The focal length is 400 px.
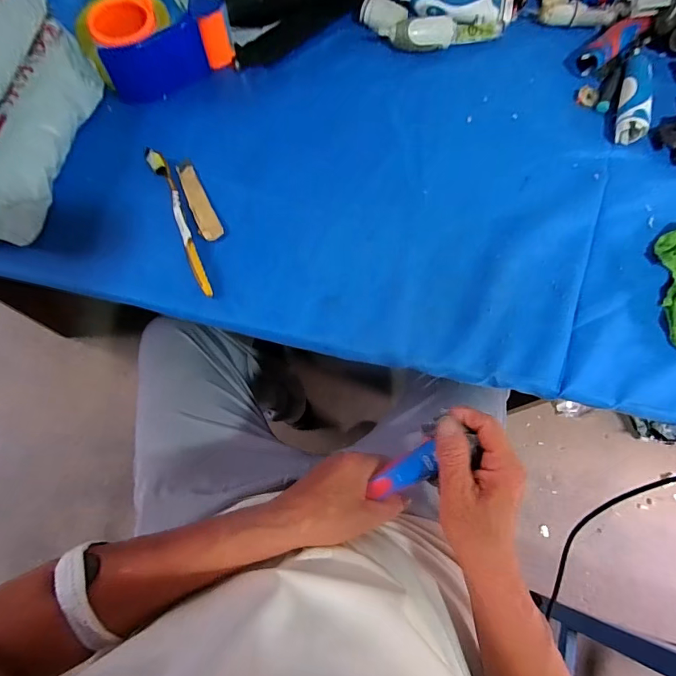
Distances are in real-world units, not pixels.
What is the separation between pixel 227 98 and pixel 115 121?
134mm

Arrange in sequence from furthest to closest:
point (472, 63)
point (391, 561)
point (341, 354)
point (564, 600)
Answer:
point (564, 600)
point (472, 63)
point (341, 354)
point (391, 561)

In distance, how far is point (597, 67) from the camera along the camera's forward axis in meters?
0.536

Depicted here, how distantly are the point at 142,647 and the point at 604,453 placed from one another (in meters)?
1.130

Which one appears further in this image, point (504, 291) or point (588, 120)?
point (588, 120)

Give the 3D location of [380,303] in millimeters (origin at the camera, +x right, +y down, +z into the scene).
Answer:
(44, -34, 433)

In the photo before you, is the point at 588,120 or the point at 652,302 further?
the point at 588,120

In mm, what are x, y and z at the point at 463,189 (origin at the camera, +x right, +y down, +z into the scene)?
(142, -166, 481)

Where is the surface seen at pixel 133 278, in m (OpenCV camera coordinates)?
(-0.217, -0.060, 0.425)

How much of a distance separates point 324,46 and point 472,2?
0.630ft

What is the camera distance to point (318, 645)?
243mm

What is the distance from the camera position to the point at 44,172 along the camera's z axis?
0.430 m

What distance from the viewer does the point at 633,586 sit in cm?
88.7

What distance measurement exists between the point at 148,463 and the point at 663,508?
1.173m

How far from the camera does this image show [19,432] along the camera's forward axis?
96.6 cm

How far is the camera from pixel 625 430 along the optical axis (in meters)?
1.036

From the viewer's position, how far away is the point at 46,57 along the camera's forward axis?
0.449 meters

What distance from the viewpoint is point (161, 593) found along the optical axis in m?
0.273

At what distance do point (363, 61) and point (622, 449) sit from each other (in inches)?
41.74

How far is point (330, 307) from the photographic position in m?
0.432

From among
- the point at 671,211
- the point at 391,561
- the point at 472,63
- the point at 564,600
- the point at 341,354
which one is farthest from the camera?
the point at 564,600

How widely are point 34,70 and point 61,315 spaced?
66.3cm

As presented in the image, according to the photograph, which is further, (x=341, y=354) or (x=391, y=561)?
(x=341, y=354)
